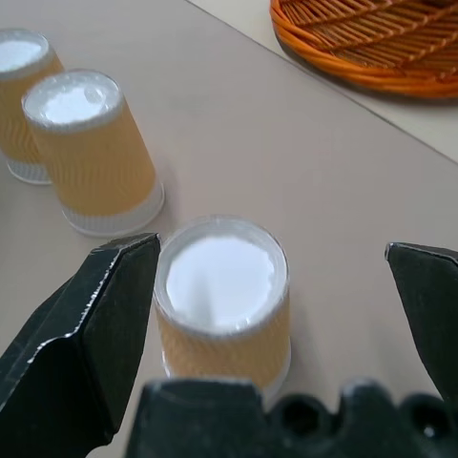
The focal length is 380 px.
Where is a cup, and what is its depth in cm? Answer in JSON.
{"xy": [87, 137], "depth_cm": 20.3}
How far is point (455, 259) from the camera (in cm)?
7.8
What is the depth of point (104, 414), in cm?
6.6
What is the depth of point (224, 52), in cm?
39.3
